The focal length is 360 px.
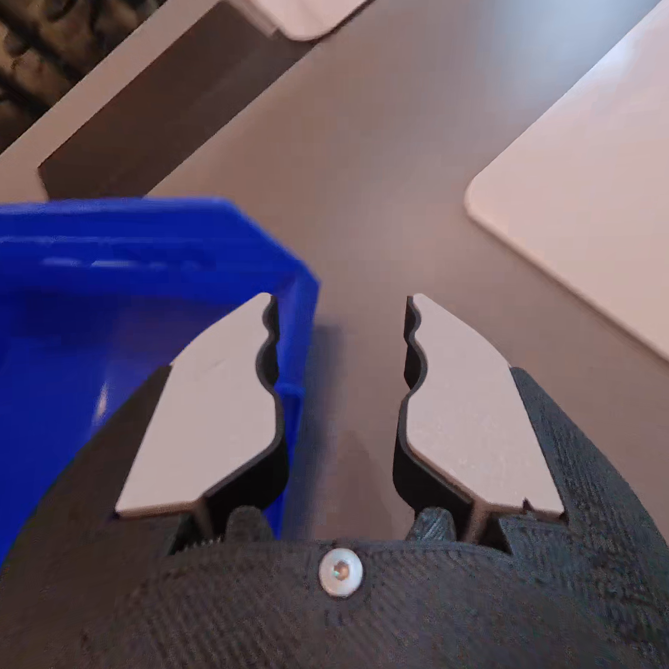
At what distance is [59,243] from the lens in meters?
0.211

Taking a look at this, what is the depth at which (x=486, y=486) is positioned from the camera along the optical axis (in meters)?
0.065

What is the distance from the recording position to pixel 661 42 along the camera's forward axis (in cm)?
20.0

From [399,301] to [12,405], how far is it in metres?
0.314

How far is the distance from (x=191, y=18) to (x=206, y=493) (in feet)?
1.499

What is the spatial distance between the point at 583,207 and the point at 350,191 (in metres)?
0.139

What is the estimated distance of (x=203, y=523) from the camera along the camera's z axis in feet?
0.214

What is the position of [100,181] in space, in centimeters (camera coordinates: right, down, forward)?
(-21.3, -14.1, 33.5)

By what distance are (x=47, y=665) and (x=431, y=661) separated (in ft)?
0.145

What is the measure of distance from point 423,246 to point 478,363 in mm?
142

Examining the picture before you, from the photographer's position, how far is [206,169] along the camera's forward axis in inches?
11.66

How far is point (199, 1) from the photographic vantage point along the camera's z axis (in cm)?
35.4

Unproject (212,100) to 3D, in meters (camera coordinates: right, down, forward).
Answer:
(-0.104, -0.204, 0.313)

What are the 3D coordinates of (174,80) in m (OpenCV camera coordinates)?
(-0.147, -0.237, 0.336)

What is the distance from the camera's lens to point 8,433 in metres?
0.292

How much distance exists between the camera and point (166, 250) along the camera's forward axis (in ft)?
0.630

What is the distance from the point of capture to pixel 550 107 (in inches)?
8.38
